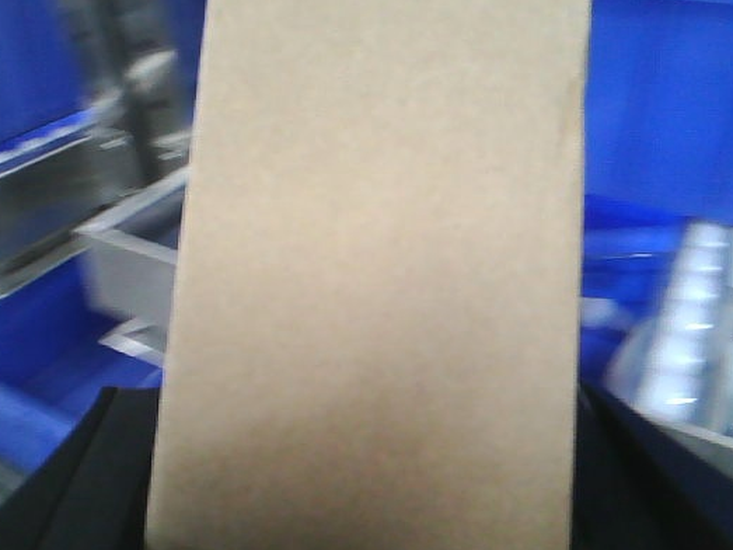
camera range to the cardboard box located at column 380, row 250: 8.1 centimetres
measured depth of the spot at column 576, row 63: 8.6 centimetres
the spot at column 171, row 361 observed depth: 8.2 centimetres
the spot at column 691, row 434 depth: 38.7 centimetres
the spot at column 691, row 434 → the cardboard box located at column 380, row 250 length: 36.1 centimetres
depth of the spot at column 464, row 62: 8.4 centimetres
